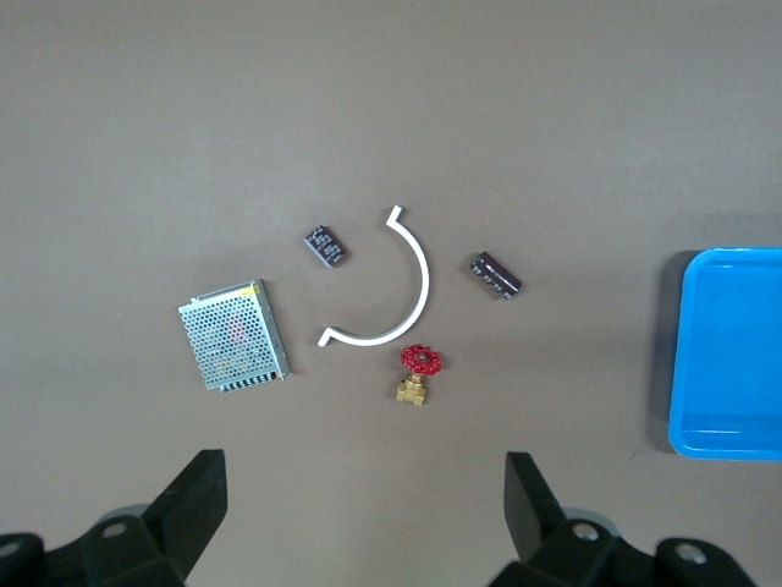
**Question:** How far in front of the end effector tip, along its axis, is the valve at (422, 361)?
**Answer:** Something like 42.0cm.

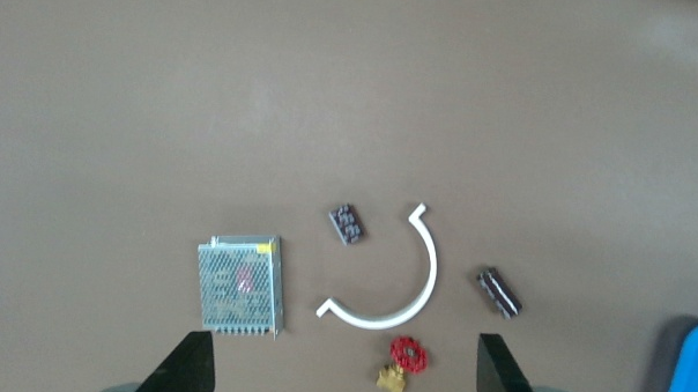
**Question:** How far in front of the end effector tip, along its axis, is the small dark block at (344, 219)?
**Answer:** Something like 41.4cm.

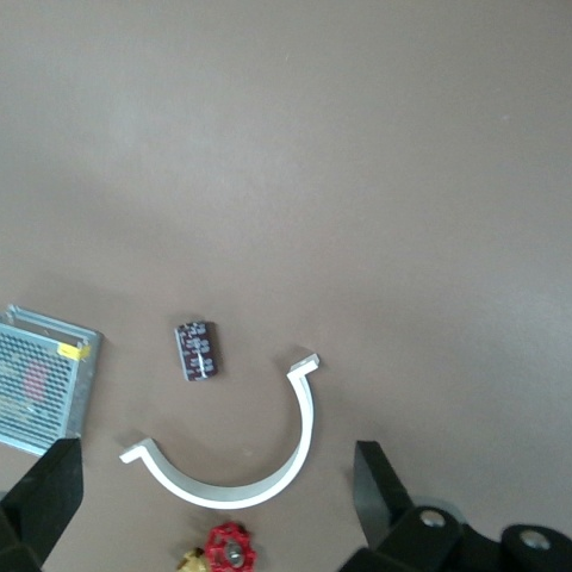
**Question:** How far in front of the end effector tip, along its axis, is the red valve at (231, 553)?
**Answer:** Something like 22.3cm.

